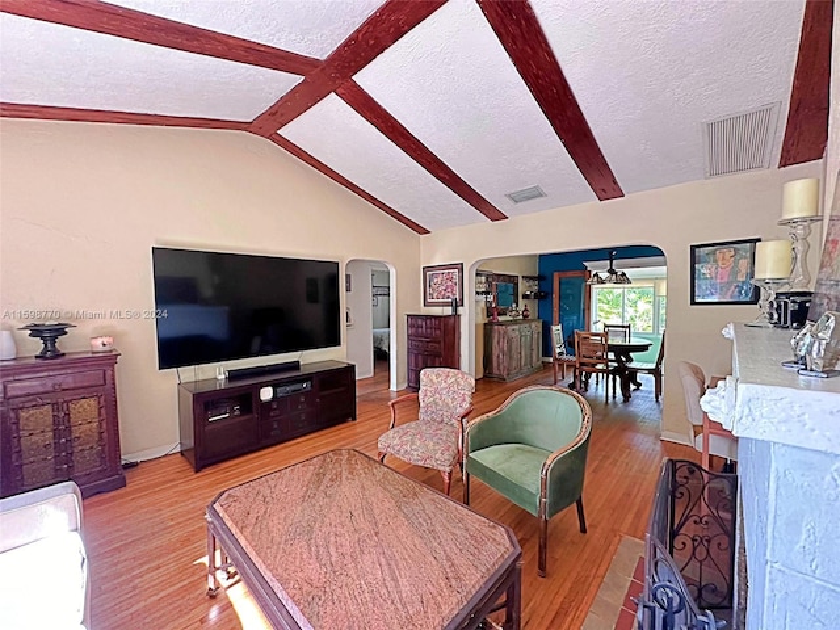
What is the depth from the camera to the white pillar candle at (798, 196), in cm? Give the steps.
Opposite edges: (801, 178), (800, 219)
Real size across the view ≈ 16.1 cm
Size in pixels = √((801 − 800)² + (219 − 178)²) = 41 px
Focal length ≈ 360 px
Distance = focal length × real size ÷ size in pixels = 360 × 16.1 ÷ 41 = 141.4 cm
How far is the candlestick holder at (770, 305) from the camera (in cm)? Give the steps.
Opposite edges: (768, 278), (768, 327)
Real size across the view ≈ 23.1 cm
Size in pixels = 327 − 278 = 49 px
Distance = focal length × real size ÷ size in pixels = 360 × 23.1 ÷ 49 = 169.7 cm
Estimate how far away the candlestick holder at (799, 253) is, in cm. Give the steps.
Opposite edges: (799, 219), (807, 290)
Real size across the view ≈ 31.0 cm
Size in pixels = √((807 − 799)² + (290 − 219)²) = 71 px
Distance = focal length × real size ÷ size in pixels = 360 × 31.0 ÷ 71 = 157.2 cm
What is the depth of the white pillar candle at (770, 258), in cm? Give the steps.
Opposite edges: (773, 239), (773, 280)
Real size across the view ≈ 18.1 cm
Size in pixels = 280 − 239 = 41 px
Distance = focal length × real size ÷ size in pixels = 360 × 18.1 ÷ 41 = 158.9 cm
